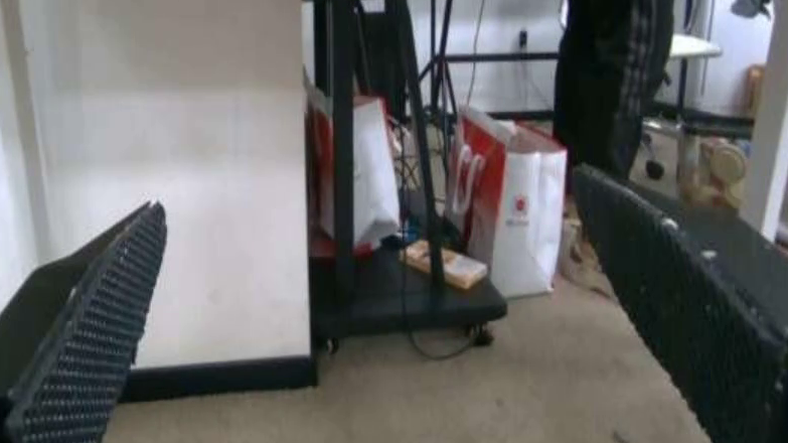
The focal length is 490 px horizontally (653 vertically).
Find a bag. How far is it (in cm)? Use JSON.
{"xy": [506, 168], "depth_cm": 111.9}
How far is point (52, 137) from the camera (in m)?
0.800
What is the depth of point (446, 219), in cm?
139.4
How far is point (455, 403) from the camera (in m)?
0.887
